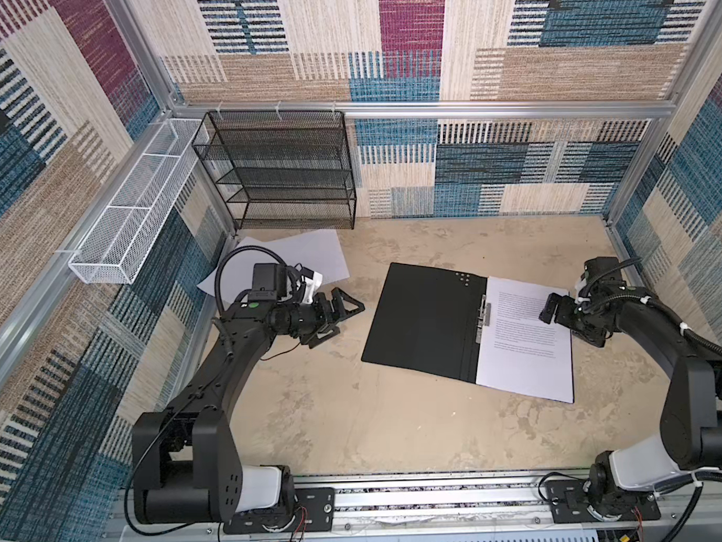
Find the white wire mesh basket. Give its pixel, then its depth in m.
(116, 252), 0.712 m
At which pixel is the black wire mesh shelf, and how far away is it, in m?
(271, 176), 1.138 m
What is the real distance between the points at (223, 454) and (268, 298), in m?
0.29
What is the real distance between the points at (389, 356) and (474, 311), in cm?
24.8
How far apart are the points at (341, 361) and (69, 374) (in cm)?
49.7
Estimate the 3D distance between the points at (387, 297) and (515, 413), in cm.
41.8
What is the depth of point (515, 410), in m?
0.87
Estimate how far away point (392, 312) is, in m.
1.02
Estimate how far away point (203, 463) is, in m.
0.42
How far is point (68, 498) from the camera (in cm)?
66.4
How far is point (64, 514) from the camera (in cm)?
65.5
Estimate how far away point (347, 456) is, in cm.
81.3
